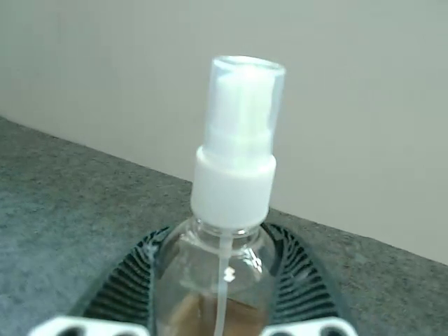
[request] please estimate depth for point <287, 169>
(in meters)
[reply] Approximately 0.298 meters.
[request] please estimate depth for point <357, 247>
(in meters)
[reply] Approximately 0.270 meters.
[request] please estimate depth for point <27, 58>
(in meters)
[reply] Approximately 0.407 meters.
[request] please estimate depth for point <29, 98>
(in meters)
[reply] Approximately 0.432 meters.
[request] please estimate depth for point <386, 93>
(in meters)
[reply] Approximately 0.241 meters.
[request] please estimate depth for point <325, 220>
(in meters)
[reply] Approximately 0.298 meters.
